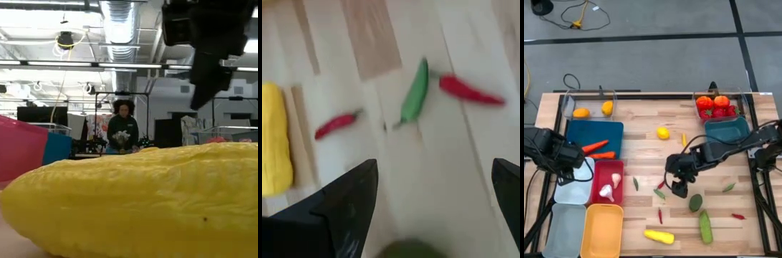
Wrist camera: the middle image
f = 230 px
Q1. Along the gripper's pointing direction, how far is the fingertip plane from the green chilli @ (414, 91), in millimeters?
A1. 104 mm

